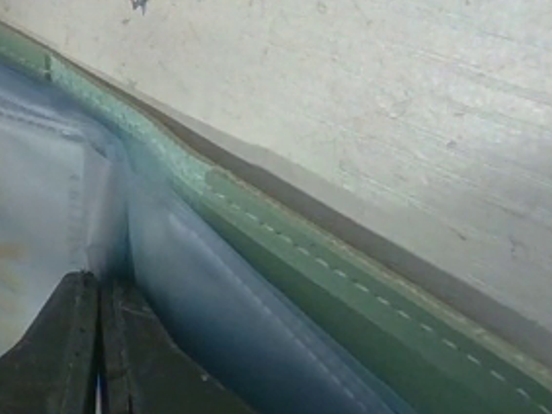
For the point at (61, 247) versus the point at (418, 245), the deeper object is the point at (61, 247).
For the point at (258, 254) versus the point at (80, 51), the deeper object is the point at (80, 51).
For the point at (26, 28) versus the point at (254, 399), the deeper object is the point at (26, 28).
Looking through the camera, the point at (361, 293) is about 11 centimetres away.
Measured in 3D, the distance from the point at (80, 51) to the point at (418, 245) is 7 centimetres.
